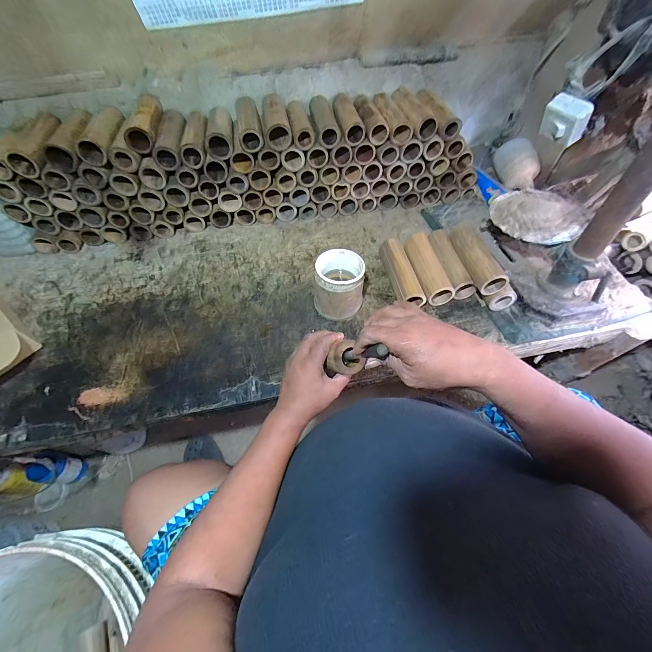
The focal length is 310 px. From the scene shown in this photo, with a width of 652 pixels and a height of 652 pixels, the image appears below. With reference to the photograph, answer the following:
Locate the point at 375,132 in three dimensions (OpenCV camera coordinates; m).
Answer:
(0.114, -0.448, 0.712)

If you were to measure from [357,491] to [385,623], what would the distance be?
109 mm

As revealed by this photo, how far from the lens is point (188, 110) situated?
2.515 ft

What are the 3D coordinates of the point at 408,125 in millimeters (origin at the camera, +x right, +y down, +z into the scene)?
(193, -471, 720)

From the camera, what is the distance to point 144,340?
652 mm

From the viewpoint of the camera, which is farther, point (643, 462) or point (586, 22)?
point (586, 22)

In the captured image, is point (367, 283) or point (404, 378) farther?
point (367, 283)

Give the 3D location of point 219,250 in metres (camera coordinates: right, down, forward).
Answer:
(-0.278, -0.198, 0.802)

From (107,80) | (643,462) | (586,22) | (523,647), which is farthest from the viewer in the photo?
(107,80)

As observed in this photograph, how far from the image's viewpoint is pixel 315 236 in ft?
2.72

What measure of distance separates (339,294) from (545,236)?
1.353ft

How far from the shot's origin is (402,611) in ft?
0.62

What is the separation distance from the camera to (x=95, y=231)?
777 millimetres

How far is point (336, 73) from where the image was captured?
77.0 centimetres

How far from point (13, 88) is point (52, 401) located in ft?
2.36

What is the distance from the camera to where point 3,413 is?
579 millimetres

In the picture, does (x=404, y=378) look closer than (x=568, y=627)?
No

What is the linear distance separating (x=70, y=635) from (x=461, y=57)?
1.66m

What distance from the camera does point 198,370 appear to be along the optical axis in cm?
61.2

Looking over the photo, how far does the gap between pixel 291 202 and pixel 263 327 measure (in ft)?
1.22

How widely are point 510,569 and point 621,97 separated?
90.7 centimetres

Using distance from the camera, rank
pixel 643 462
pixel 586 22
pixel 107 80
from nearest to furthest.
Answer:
pixel 643 462, pixel 586 22, pixel 107 80

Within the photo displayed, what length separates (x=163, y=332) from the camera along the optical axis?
660mm
